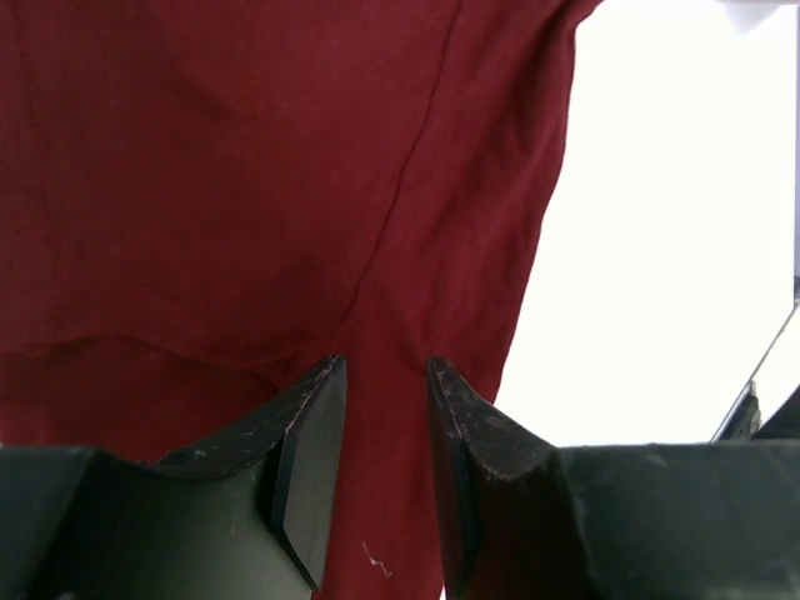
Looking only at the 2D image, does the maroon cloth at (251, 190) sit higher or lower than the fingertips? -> higher
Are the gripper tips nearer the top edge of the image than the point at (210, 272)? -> no
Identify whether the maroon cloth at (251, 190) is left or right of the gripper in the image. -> left
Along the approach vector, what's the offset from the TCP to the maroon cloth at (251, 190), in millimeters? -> 57
